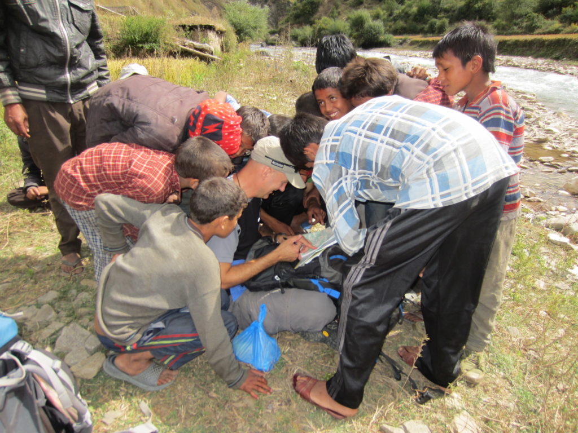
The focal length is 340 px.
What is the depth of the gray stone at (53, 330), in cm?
227.5
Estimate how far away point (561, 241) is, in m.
3.539
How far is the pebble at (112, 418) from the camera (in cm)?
178.9
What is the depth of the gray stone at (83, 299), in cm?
253.3
